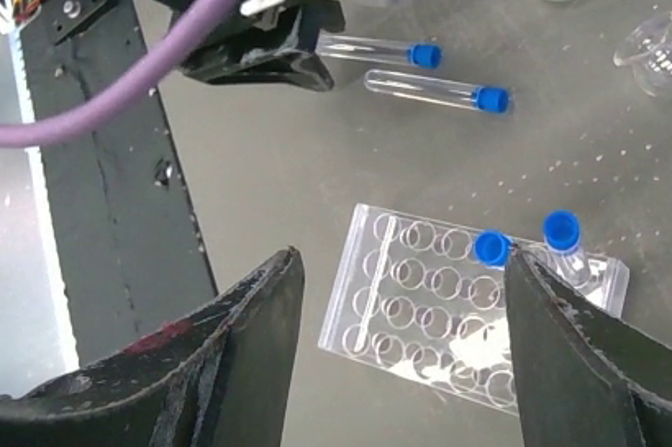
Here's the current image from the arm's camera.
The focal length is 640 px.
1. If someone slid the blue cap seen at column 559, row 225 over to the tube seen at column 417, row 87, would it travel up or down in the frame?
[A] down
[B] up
[B] up
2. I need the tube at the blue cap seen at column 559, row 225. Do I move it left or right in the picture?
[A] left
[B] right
[B] right
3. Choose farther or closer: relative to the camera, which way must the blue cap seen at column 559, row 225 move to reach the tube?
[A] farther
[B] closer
[A] farther
